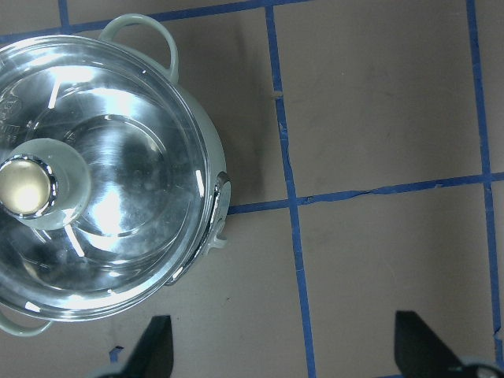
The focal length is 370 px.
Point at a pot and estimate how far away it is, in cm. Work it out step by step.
Location: (116, 187)
Opposite edges: (115, 19), (115, 313)
Apparent span = 313 - 19 = 294 px
Real span: about 25.2 cm
Depth = focal length * real span / apparent span = 370 * 25.2 / 294 = 31.7 cm
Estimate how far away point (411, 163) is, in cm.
43.9
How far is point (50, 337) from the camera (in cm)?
45.7
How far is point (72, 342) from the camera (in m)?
0.46
